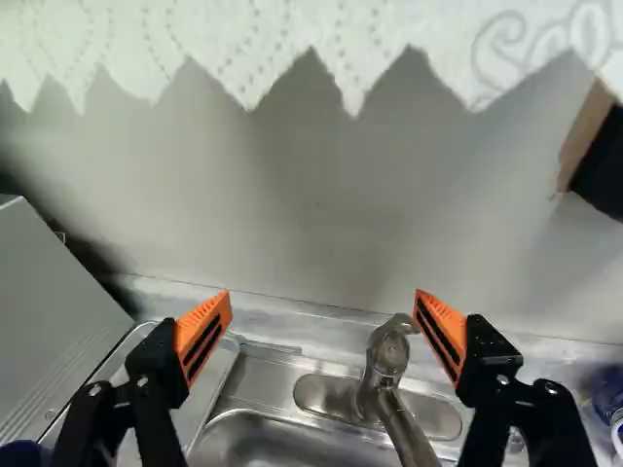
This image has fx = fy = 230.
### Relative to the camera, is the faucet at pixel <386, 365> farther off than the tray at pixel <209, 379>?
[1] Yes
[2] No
2

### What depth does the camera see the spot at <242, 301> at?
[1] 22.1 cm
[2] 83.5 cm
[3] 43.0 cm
3

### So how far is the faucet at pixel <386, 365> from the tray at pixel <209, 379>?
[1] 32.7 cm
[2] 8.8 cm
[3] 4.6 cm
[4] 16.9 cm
1

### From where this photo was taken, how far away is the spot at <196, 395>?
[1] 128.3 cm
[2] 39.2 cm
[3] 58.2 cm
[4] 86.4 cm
2

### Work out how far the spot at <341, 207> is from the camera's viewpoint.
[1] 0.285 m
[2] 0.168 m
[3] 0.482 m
1

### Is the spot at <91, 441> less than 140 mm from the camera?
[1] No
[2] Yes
2

